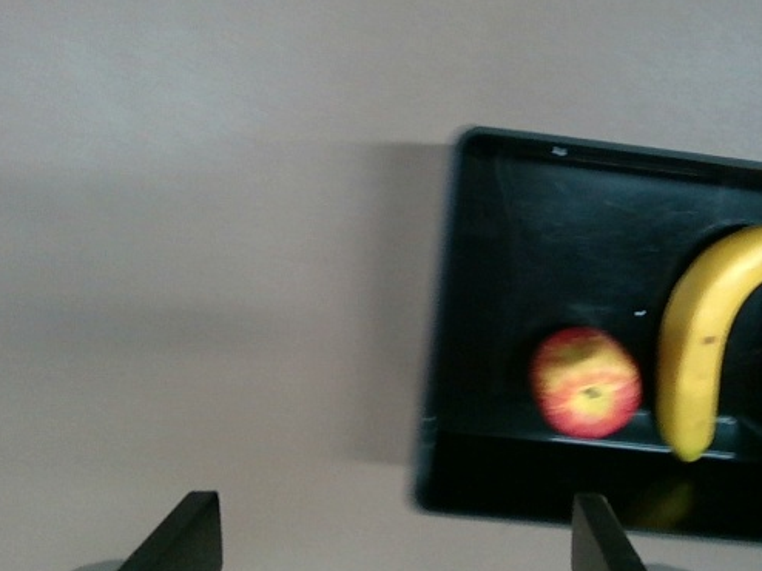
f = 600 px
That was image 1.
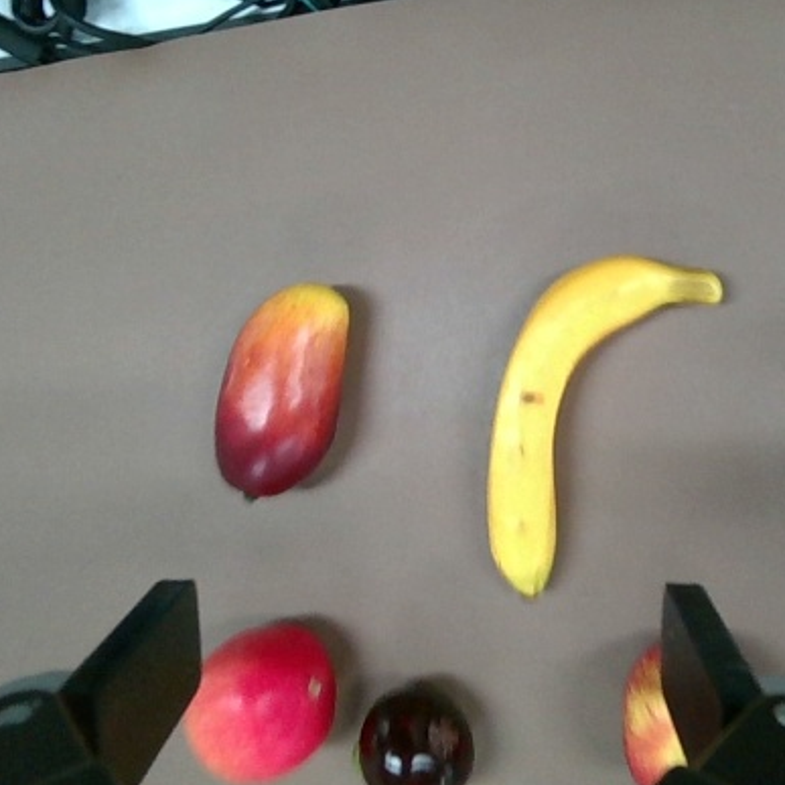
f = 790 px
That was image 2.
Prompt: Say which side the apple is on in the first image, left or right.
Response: Right.

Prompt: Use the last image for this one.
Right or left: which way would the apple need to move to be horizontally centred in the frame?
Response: Left.

